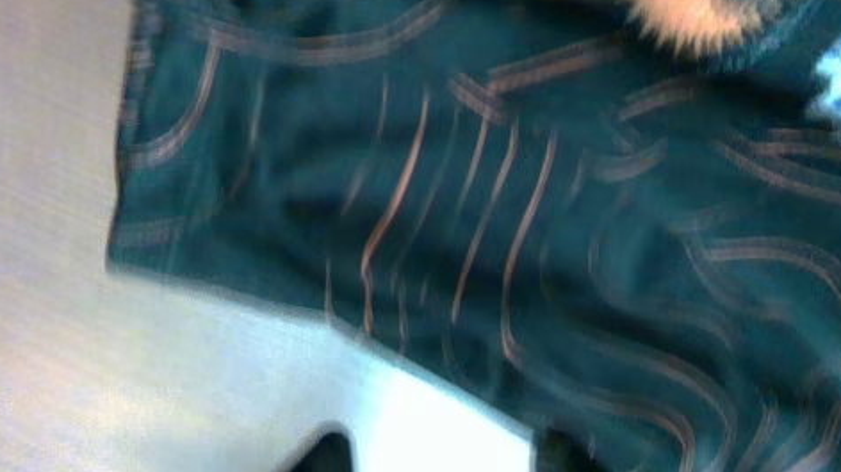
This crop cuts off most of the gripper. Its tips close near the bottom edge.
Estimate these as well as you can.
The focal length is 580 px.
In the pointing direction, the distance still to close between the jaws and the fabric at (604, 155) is 77 mm.
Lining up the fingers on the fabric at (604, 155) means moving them 43 mm to the right and 28 mm up.
